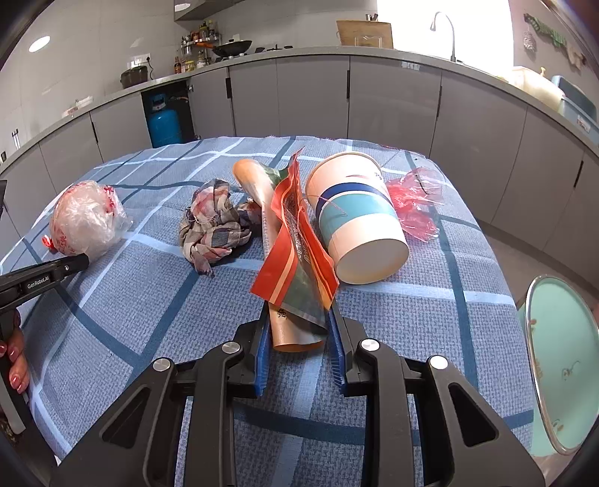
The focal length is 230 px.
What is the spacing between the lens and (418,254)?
0.182 m

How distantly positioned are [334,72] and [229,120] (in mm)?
845

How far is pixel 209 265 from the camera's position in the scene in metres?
0.183

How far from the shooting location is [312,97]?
103.9cm

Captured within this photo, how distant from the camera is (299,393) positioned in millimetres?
108

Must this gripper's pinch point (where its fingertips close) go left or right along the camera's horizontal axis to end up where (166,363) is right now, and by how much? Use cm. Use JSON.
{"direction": "left", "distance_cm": 4.6}

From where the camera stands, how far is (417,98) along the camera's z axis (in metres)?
0.770

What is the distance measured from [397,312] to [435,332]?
1.24 inches

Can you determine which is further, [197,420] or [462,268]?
[462,268]

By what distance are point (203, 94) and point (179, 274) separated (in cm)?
177.5

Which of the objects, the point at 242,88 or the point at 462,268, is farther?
the point at 242,88

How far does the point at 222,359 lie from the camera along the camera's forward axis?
7.0 centimetres

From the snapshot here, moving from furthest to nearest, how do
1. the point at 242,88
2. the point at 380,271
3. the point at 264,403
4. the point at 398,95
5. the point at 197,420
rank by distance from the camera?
the point at 242,88 → the point at 398,95 → the point at 380,271 → the point at 264,403 → the point at 197,420

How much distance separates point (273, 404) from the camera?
10.3 centimetres

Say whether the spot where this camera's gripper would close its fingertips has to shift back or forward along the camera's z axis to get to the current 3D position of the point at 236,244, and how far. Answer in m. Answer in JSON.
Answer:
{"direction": "forward", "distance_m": 0.052}

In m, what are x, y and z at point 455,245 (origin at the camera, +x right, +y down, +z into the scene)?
(0.155, -0.001, 0.187)

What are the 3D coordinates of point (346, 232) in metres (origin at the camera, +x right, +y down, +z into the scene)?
(0.030, -0.008, 0.139)

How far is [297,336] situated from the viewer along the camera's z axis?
0.098 meters

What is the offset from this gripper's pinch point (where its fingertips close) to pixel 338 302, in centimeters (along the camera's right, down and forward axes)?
(2.8, 0.2, 2.4)

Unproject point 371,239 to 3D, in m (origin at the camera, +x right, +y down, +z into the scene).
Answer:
(0.044, -0.004, 0.129)

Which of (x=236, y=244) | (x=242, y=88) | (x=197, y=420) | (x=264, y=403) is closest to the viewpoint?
(x=197, y=420)

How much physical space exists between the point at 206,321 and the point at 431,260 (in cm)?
18.5

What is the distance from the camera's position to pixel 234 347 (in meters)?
0.077

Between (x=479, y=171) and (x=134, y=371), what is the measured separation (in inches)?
49.54

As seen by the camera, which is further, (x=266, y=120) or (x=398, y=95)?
(x=266, y=120)

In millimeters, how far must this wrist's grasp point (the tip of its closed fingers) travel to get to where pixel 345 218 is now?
63

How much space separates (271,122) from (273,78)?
0.291 metres
